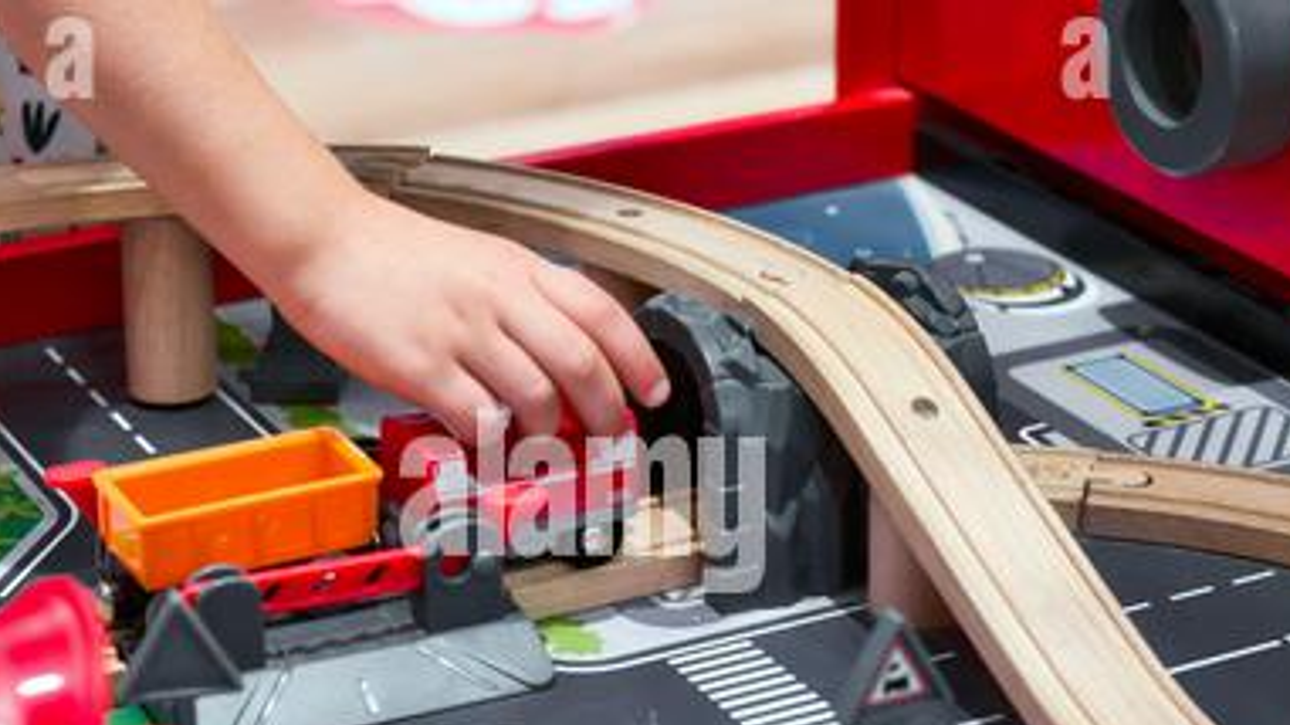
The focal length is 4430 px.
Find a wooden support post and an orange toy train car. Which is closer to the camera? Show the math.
Wooden support post: at (167, 313), depth: about 135.6 cm
Orange toy train car: at (235, 506), depth: about 118.5 cm
Comparison: 118.5 < 135.6
Closer to the camera: orange toy train car
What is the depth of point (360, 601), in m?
1.21
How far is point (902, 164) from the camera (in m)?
1.53
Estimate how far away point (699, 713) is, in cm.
118.7
